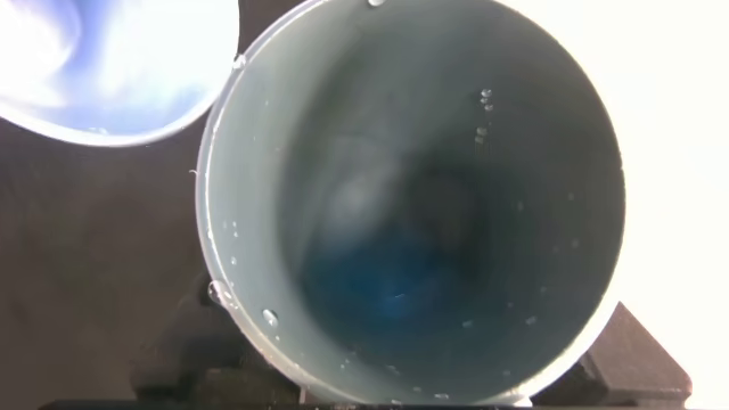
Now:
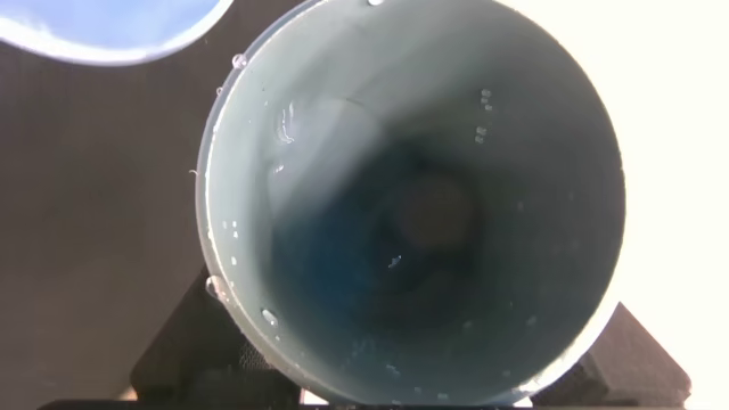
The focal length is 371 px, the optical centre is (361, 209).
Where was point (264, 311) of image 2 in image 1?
on the gripper
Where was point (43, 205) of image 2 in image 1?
[151, 272]
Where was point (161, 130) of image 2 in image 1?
hidden
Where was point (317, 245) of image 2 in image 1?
[347, 258]
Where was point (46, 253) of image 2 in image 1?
[159, 311]
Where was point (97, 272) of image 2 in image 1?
hidden
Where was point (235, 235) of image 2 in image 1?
on the gripper
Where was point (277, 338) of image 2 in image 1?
on the gripper
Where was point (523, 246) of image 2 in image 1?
on the gripper
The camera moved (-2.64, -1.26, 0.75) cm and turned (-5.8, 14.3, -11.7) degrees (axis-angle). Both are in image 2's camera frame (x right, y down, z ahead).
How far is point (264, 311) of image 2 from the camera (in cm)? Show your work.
Match in image 1: it moves with the camera, so can't triangulate
Estimated depth ≈ 6.5 cm
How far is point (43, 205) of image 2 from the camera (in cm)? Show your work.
Match in image 1: (151, 272)
Lens distortion: small
Corrected for the turn = (151, 272) rotated by (5.8, -14.3, 11.7) degrees = (1, 180)
Shift in x = 1 - 43 = -42 px
Pixels from centre = 1 - 361 = -360 px
Depth = (focal length · move right - pixels from centre · move ahead) / shift = (371 · (-2.64) - (-360) · 0.75) / (-42) = (-979.44 - (-270)) / (-42) = -709.44 / (-42) = 16.9 cm
